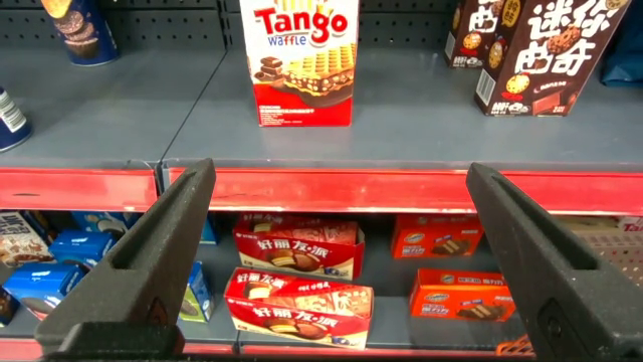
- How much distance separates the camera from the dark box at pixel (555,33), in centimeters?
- 27.3 cm
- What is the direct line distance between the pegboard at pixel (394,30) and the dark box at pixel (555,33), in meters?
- 0.233 m
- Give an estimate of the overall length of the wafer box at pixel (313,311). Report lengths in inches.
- 8.2 in
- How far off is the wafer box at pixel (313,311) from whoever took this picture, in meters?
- 0.463 m
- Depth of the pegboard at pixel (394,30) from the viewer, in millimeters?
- 466 mm
